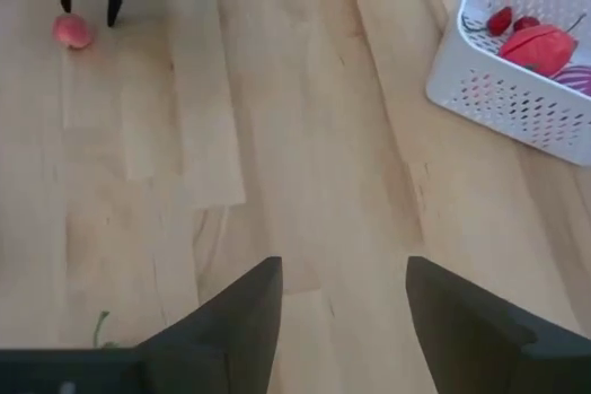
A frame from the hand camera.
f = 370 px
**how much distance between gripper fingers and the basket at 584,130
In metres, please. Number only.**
0.282

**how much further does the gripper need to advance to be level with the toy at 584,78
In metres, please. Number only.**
0.236

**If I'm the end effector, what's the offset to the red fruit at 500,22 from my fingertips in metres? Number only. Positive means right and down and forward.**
(0.173, -0.100, 0.306)

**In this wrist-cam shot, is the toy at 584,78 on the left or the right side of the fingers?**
right

